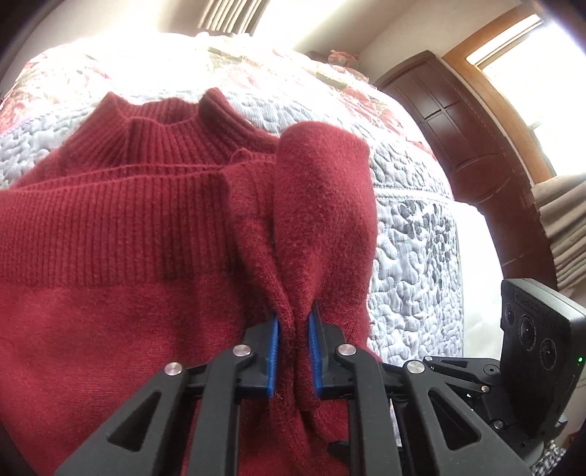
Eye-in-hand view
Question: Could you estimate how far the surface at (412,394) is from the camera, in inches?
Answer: Looks like 2.1 in.

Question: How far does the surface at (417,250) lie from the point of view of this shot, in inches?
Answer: It's about 10.6 in away.

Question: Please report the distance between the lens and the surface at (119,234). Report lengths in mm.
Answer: The depth is 109 mm.

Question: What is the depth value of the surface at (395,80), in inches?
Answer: About 41.3 in.

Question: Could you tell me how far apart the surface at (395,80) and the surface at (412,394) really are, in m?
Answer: approx 1.655 m

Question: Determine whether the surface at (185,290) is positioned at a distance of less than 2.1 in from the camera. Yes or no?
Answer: No.

